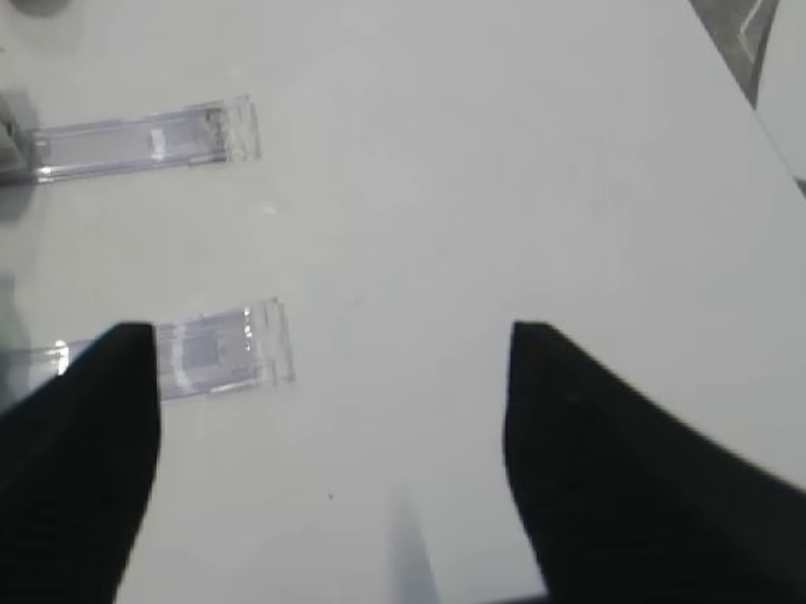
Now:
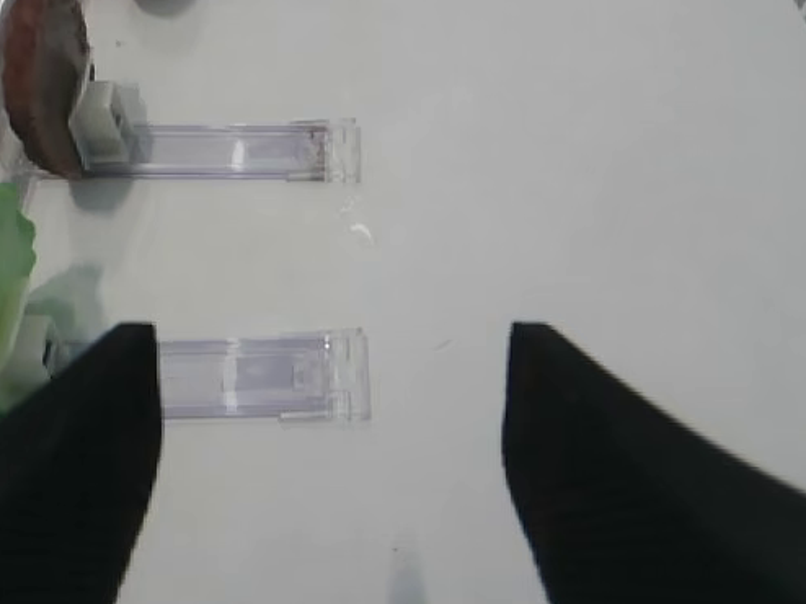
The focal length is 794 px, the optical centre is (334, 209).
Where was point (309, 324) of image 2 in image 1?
[226, 301]
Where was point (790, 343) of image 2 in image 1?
[666, 253]
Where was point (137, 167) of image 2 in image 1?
[37, 172]
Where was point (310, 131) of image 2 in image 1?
[206, 113]
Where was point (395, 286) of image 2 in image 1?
[305, 253]
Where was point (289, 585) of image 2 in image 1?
[237, 545]
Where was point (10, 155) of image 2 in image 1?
out of view
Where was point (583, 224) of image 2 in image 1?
[473, 169]
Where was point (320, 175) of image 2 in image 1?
[221, 156]
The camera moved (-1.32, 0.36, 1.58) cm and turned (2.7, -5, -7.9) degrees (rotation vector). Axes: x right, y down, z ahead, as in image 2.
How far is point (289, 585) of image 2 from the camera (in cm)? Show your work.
Same point in image 1: (237, 545)
Lens distortion: small
Without the rotation = (237, 545) rotated by (-2.7, 5, 7.9) degrees = (257, 574)
Shift in x = 257 - 289 = -32 px
Pixels from centre = 257 - 334 = -77 px
Depth = (focal length * move right - pixels from centre * move ahead) / shift = (794 * (-1.32) - (-77) * 1.58) / (-32) = (-1048.08 - (-121.66)) / (-32) = -926.42 / (-32) = 29.0 cm
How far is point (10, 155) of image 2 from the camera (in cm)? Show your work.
Same point in image 1: out of view, so can't triangulate
Estimated depth ≈ 41.2 cm
